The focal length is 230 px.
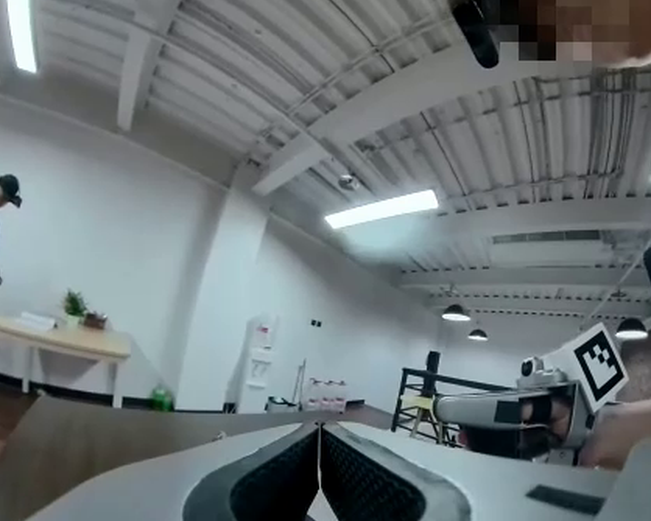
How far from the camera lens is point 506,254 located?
9.138 feet

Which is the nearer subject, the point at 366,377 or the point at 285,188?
the point at 285,188

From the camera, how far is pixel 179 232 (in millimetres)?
2306

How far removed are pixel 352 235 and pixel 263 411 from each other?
3028 mm

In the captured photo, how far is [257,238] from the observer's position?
2732 mm

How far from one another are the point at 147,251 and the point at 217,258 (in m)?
0.728

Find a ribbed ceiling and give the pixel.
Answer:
[256,38]

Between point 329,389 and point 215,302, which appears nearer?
point 215,302

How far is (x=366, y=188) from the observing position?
94.34 inches

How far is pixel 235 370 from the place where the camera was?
2432mm

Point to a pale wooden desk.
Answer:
[55,332]

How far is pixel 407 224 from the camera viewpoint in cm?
339.0

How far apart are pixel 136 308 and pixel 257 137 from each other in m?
2.138

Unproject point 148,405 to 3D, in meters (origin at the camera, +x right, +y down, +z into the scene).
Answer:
(-1.851, 1.419, 1.762)

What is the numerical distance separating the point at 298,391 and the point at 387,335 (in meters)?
2.438

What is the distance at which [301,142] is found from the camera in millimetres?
2144

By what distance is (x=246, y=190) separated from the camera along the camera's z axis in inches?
106.34

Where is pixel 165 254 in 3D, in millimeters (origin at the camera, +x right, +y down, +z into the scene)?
(-1646, -119, 2176)

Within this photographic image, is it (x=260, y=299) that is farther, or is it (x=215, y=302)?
(x=260, y=299)
